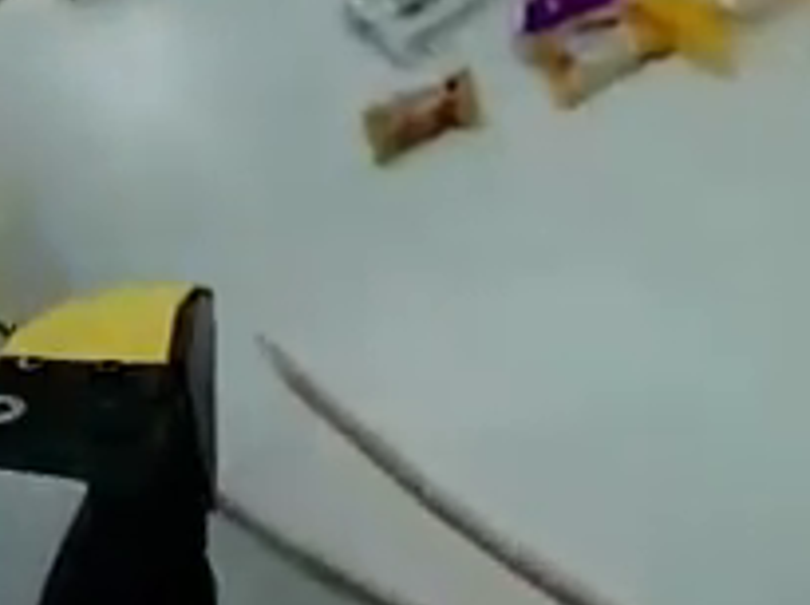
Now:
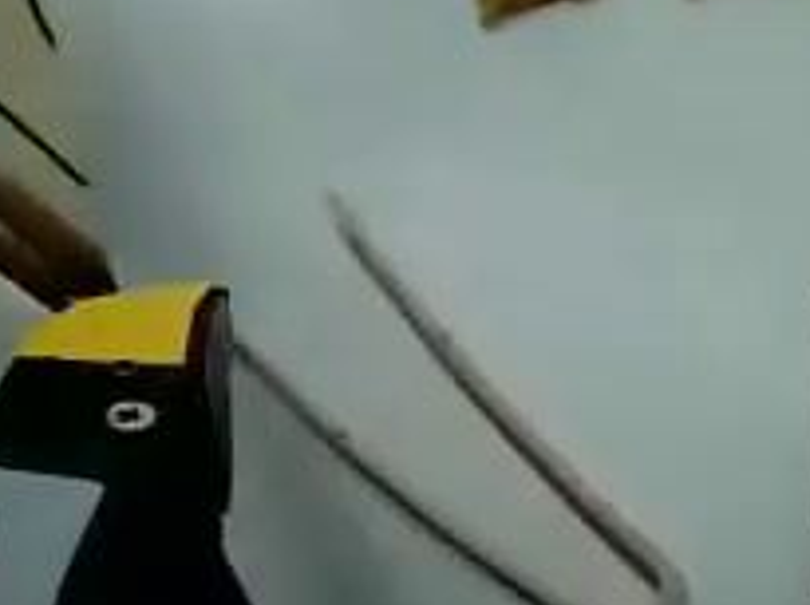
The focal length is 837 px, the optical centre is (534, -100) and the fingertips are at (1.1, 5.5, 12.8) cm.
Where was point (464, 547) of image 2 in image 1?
out of view
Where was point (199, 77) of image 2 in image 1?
[119, 240]
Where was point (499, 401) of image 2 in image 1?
[449, 500]
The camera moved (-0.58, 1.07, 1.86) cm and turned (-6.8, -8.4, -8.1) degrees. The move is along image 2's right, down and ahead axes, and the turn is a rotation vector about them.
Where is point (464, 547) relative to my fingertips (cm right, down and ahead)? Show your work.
In image 1: out of view, so can't triangulate
Depth by eye ≈ 13.3 cm
Right of the camera ≈ -1.4 cm
Down from the camera ≈ 13.2 cm
Offset = (right, down, depth) - fingertips = (-1.4, 13.2, 13.3) - (1.1, 5.5, 12.8) = (-2.5, 7.7, 0.5) cm
Would the fingertips close on that exact spot? no
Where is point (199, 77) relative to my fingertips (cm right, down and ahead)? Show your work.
In image 1: (119, 240)
Lens distortion: too large to triangulate
Depth by eye ≈ 30.3 cm
Right of the camera ≈ -13.1 cm
Down from the camera ≈ 6.9 cm
Offset = (right, down, depth) - fingertips = (-13.1, 6.9, 30.3) - (1.1, 5.5, 12.8) = (-14.2, 1.4, 17.5) cm
Would the fingertips close on that exact spot? no
